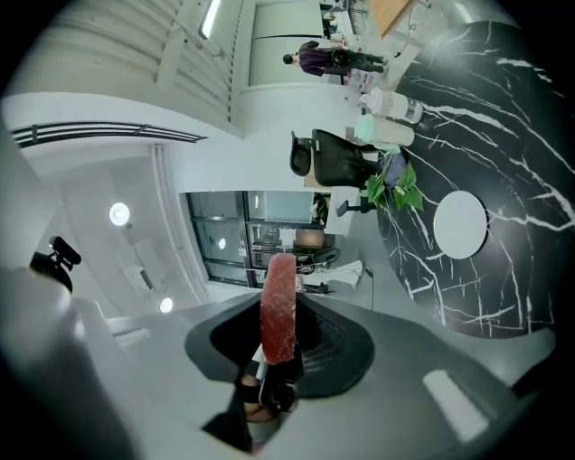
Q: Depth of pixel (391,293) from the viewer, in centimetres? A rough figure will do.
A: roughly 123 centimetres
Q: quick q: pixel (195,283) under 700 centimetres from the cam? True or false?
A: true
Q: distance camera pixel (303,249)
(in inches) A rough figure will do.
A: roughly 160 inches
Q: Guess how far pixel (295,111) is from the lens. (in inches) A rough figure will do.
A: roughly 90 inches
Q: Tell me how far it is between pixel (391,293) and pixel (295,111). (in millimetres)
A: roughly 3453 millimetres
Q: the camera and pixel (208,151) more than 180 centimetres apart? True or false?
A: true
